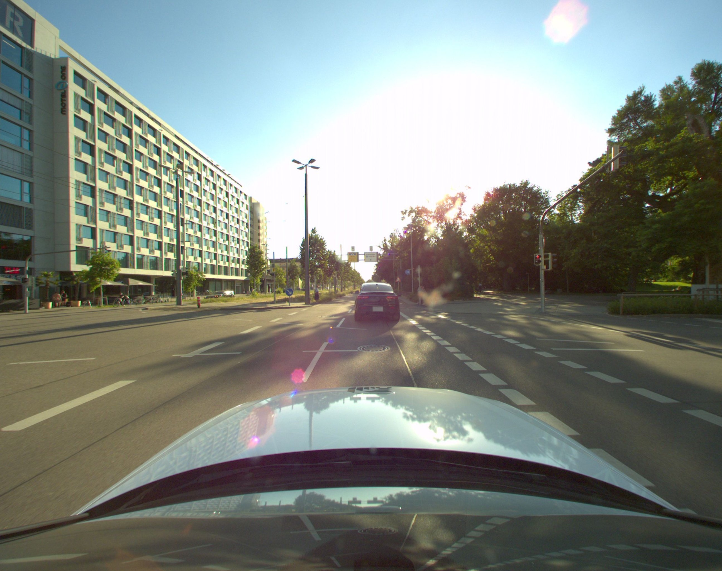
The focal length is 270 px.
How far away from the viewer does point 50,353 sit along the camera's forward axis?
631 centimetres

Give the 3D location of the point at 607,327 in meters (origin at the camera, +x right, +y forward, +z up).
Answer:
(7.89, 8.81, -1.41)

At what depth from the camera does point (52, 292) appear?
34226 millimetres

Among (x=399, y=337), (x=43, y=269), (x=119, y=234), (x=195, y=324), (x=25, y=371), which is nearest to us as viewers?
(x=25, y=371)

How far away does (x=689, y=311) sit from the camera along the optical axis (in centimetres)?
1161

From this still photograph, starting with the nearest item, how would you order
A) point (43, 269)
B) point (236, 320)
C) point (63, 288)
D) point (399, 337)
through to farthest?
point (399, 337) < point (236, 320) < point (43, 269) < point (63, 288)

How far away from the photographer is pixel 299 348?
6626 millimetres

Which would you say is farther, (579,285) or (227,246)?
(227,246)

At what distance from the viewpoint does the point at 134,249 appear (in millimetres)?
43238

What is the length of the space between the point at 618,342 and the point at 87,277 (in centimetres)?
4514

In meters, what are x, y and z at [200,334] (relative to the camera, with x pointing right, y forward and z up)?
(-5.36, 8.77, -1.61)

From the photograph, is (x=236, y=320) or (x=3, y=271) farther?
(x=3, y=271)

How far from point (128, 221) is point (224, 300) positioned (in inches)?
1112

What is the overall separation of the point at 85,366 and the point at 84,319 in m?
12.9

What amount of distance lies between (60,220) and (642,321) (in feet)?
181

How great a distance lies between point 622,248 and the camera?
732 inches

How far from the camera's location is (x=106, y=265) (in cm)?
3172

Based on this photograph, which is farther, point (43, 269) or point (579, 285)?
point (579, 285)

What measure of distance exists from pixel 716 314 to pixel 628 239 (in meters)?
9.97

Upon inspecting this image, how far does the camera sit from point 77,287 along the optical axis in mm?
31669

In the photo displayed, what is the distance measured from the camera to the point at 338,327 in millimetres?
10031

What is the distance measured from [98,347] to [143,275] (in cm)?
5046

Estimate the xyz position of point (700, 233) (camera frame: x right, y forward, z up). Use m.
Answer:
(15.56, 12.58, 2.31)
